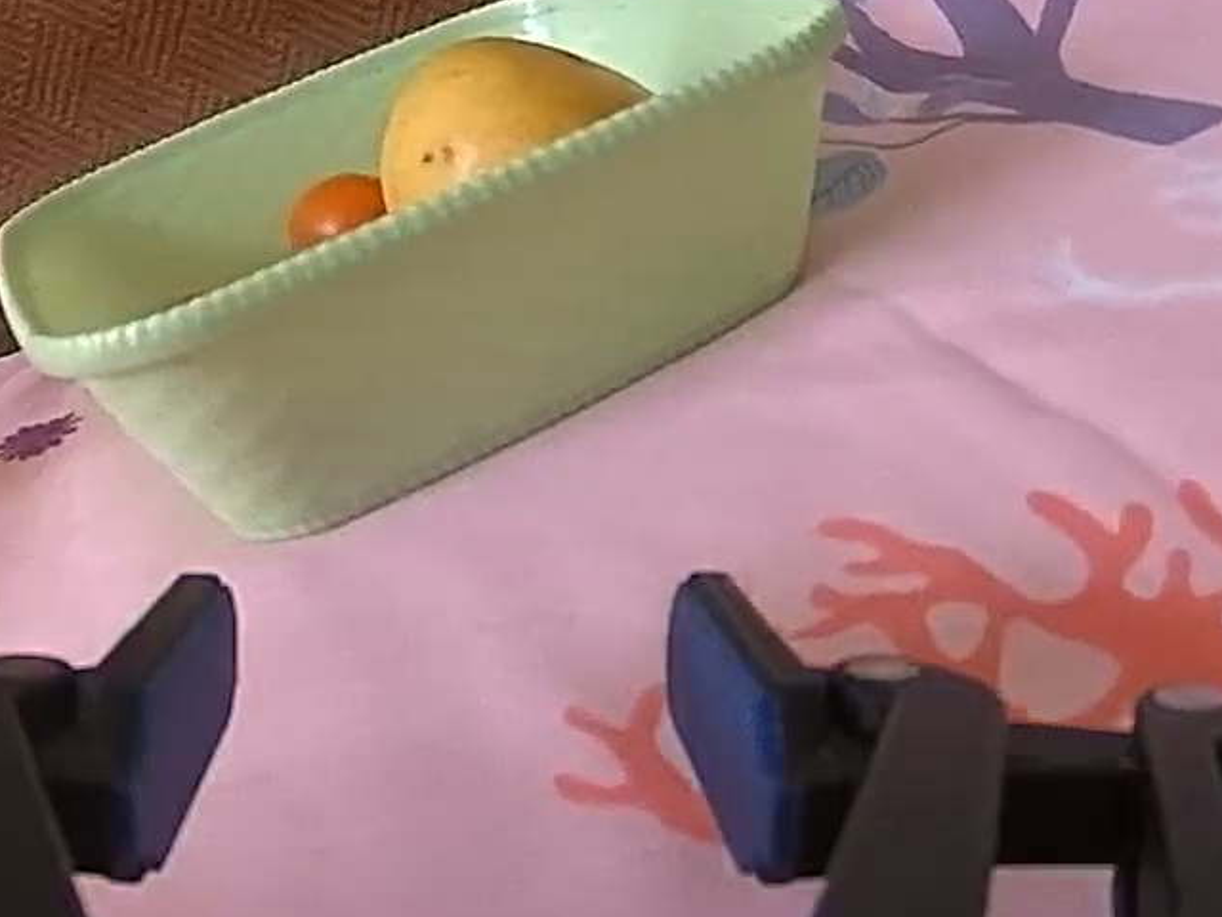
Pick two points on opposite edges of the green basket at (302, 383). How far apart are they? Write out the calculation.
True size ≈ 14.6 cm
Edges: (98, 401), (824, 70)
Apparent size = √((824 - 98)² + (401 - 70)²) = 798 px
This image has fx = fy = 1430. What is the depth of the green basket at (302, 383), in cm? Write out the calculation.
Depth = focal length × true size / apparent size = 1430 × 14.6 / 798 = 26.2 cm
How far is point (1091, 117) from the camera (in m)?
0.31
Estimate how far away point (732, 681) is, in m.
0.11
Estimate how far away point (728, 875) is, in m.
0.15
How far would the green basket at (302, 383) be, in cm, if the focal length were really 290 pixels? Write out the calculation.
Depth = focal length × true size / apparent size = 290 × 14.6 / 798 = 5.3 cm
